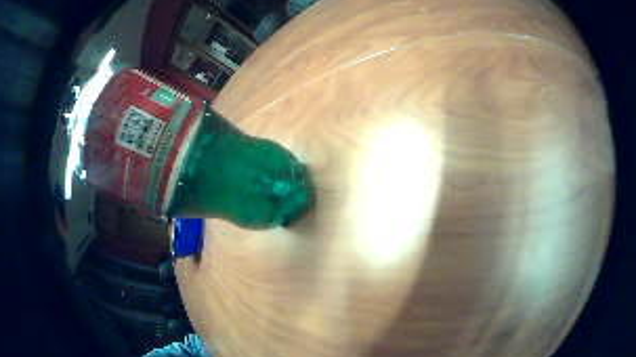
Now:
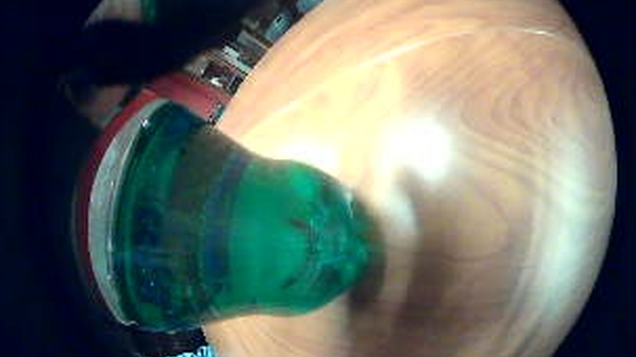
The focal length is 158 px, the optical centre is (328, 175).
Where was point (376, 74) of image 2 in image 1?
[323, 85]
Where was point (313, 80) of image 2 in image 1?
[285, 87]
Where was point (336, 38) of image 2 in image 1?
[306, 51]
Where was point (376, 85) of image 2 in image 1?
[321, 93]
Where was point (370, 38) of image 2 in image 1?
[326, 54]
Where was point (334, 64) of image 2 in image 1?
[300, 74]
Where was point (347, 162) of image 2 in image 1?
[297, 144]
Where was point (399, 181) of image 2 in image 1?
[322, 152]
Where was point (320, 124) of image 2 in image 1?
[284, 121]
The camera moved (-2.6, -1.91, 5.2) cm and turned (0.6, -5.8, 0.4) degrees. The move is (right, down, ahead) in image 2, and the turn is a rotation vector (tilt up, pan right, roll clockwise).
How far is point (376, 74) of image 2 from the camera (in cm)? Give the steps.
Match in image 1: (323, 85)
Lens distortion: too large to triangulate
Depth ≈ 10.0 cm
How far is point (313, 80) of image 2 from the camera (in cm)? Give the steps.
Match in image 1: (285, 87)
Lens distortion: too large to triangulate
Depth ≈ 16.2 cm
